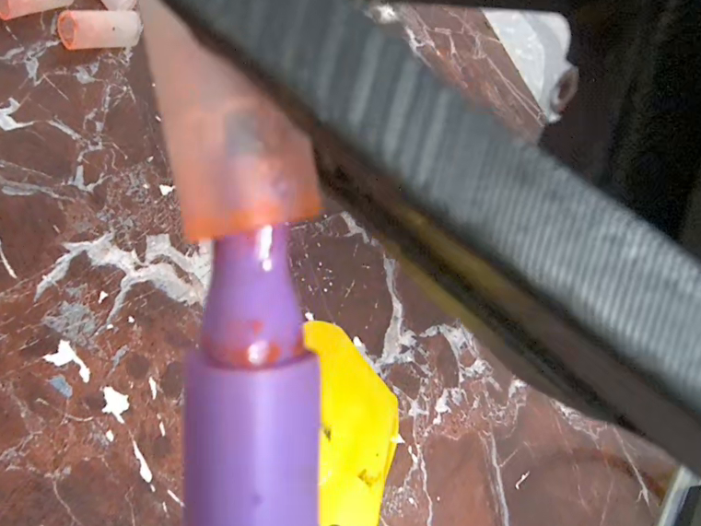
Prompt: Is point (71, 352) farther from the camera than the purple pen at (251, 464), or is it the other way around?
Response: point (71, 352)

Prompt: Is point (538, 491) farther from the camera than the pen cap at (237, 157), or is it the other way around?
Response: point (538, 491)

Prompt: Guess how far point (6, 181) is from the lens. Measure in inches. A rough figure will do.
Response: approx. 8 in

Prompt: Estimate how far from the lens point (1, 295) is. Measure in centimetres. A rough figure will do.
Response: approx. 20 cm

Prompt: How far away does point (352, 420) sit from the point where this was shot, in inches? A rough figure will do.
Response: approx. 10 in

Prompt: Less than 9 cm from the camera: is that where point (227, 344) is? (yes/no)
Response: yes

